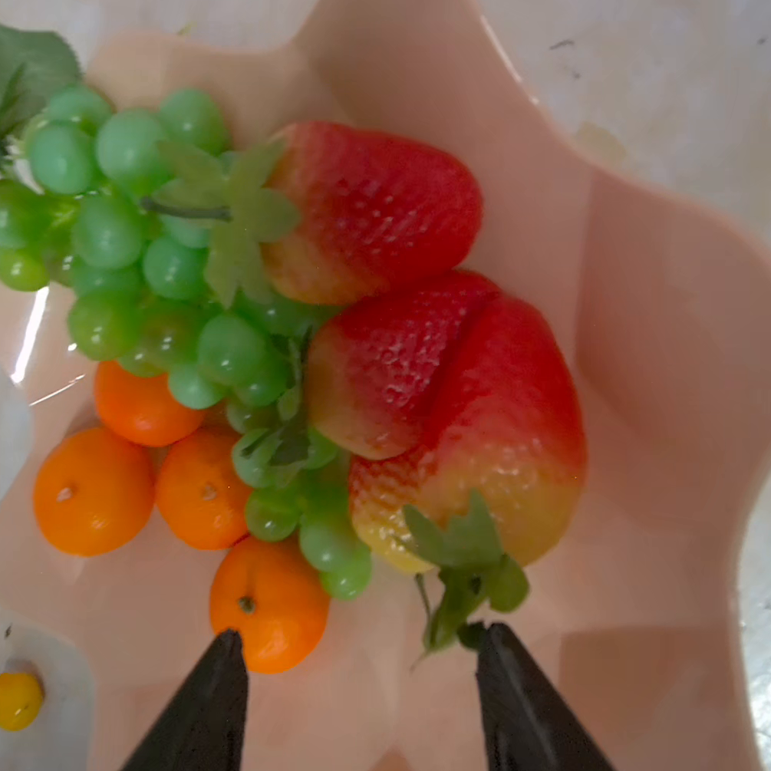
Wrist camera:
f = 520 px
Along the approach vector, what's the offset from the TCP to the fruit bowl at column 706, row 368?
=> About 0.023 m
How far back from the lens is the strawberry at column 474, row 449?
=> About 0.114 m
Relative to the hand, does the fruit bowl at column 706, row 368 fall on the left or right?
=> Right
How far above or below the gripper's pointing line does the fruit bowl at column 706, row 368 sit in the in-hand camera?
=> Up 0.045 m
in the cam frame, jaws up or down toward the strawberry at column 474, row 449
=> Up
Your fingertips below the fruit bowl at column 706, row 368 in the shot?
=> Yes
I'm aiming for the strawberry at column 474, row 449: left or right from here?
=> Right
